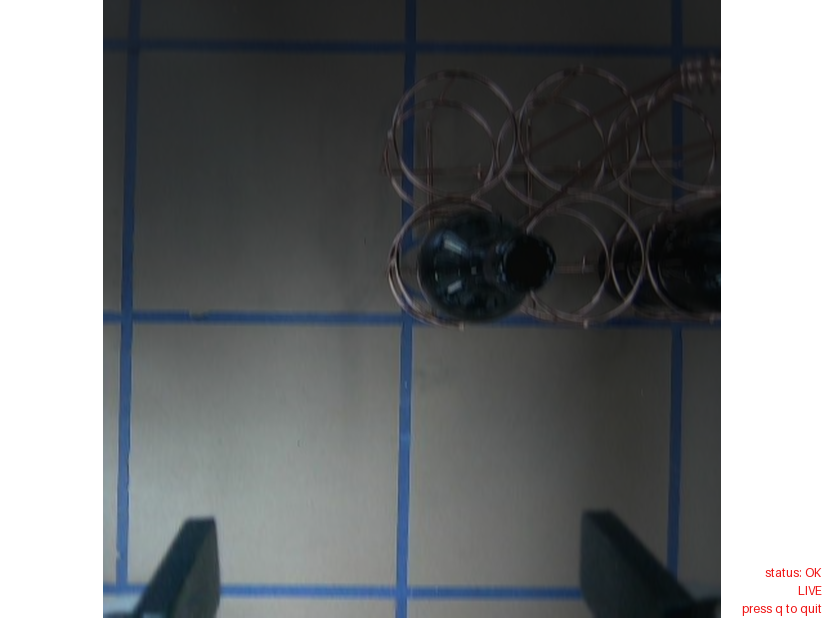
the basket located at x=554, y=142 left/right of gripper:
Right
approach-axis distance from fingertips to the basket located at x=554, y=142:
38.1 centimeters
